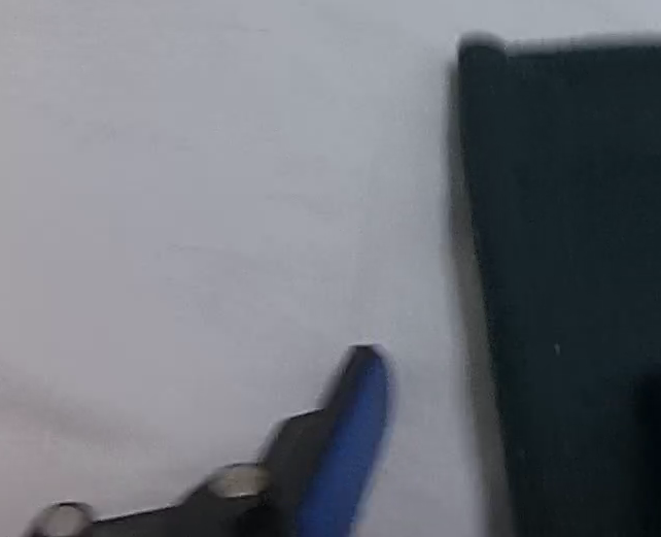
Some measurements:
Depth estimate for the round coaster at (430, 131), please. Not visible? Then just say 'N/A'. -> N/A
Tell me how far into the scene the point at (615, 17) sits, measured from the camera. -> 6.9 inches
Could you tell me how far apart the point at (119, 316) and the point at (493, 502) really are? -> 3.3 inches
